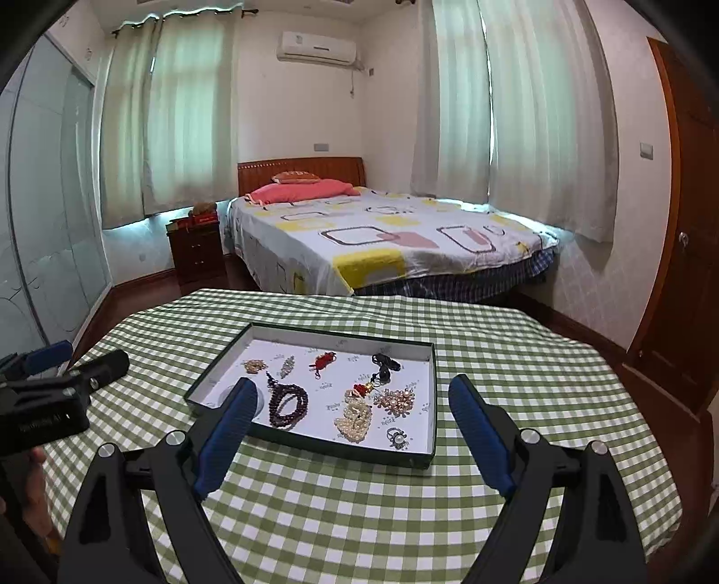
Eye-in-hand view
Of the two, point (x=213, y=94) and point (x=338, y=105), the one nearest the camera is point (x=213, y=94).
The depth at point (x=291, y=103) is 2.11 m.
Taking depth into account, point (x=291, y=103) and point (x=314, y=208) are 1.57 m apart.
The Euclidean distance from point (x=213, y=94) to point (x=338, y=105) measures 1.30 m.
In this image, the depth of point (x=433, y=208) is roughly 1.59 m.
The 3D distance between point (x=222, y=153) and point (x=433, y=208) comes to 1.81 m.
